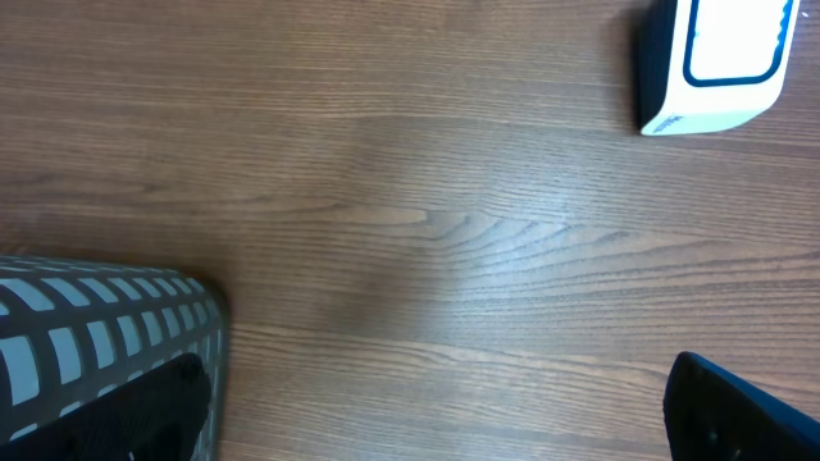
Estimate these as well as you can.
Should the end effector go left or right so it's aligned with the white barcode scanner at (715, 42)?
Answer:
right
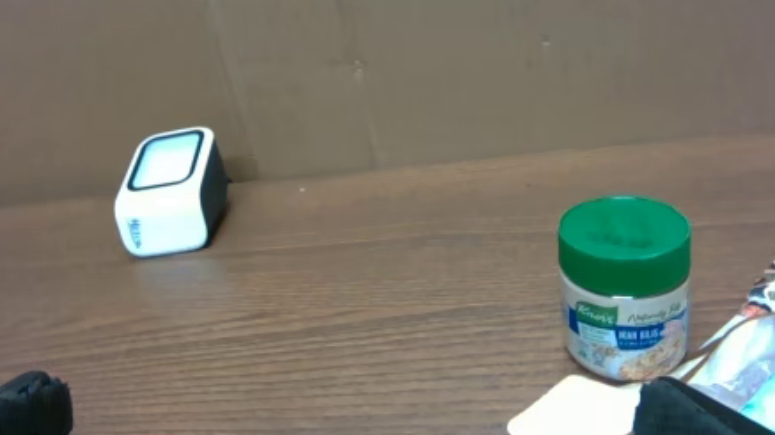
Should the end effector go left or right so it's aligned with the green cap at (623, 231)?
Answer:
right
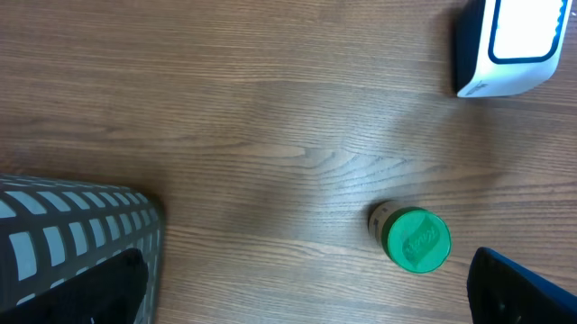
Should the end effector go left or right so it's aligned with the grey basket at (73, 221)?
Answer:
left
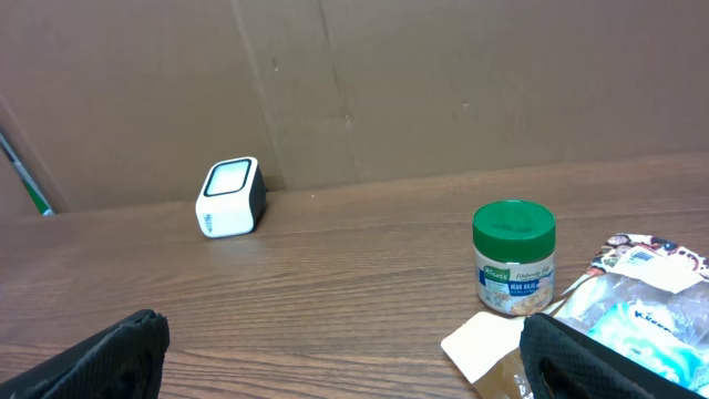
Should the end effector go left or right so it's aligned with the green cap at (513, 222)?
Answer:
right
